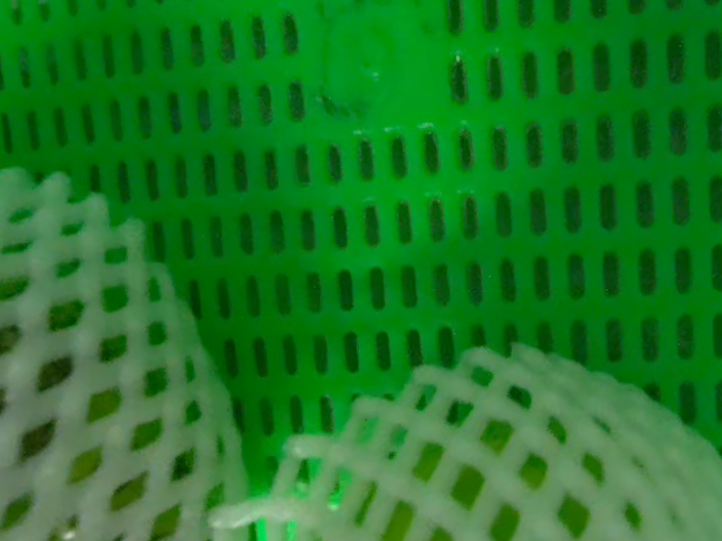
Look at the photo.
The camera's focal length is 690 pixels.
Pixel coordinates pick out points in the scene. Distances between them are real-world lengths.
A straight line from the spot at pixel column 221, row 11 to the spot at pixel column 483, row 288 would be 7.4 centimetres long.
The depth at the spot at pixel column 483, row 288 is 13.4 centimetres.
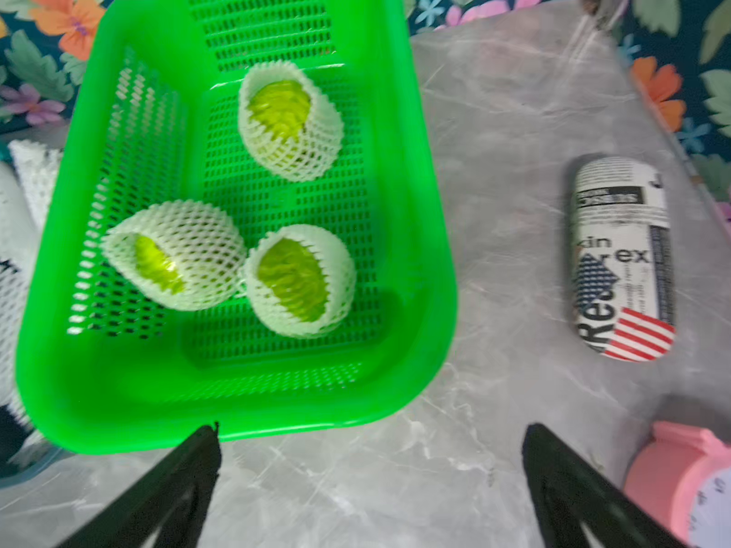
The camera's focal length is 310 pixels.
A straight line from the spot at pixel column 653, row 447 to the spot at pixel column 368, row 411 would be 21.4 centimetres long.
The depth at the spot at pixel column 368, row 411 is 16.6 centimetres.
